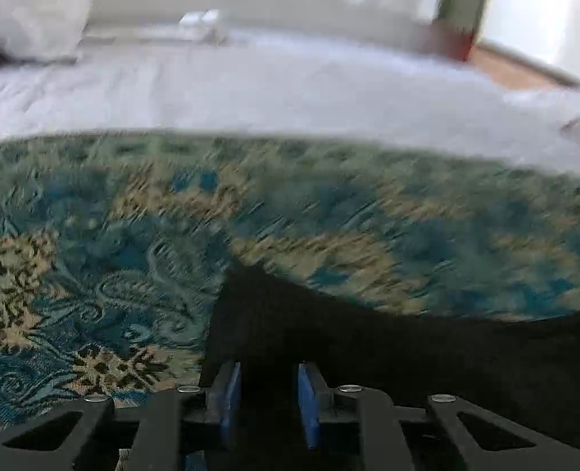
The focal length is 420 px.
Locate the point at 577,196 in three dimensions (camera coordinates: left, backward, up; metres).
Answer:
(-0.437, -0.540, 0.067)

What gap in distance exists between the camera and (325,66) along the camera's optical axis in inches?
36.07

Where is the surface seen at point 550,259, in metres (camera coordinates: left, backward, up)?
(-0.261, -0.370, -0.020)

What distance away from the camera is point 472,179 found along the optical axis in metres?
0.495

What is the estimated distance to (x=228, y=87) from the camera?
645 millimetres

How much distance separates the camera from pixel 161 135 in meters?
0.433

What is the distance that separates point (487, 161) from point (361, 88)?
31.5 cm

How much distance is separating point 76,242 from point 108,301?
0.065m

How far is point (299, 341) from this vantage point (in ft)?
0.572

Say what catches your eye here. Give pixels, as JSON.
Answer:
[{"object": "pants", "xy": [473, 364]}]

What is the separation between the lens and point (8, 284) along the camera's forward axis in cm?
22.0

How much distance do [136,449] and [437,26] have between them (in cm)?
184.2

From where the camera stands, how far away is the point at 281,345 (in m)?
0.171

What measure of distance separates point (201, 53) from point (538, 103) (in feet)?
2.781

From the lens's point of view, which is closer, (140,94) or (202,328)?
(202,328)

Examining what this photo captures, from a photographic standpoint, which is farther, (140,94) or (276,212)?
(140,94)

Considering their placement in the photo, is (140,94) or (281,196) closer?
(281,196)

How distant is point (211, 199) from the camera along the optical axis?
340mm
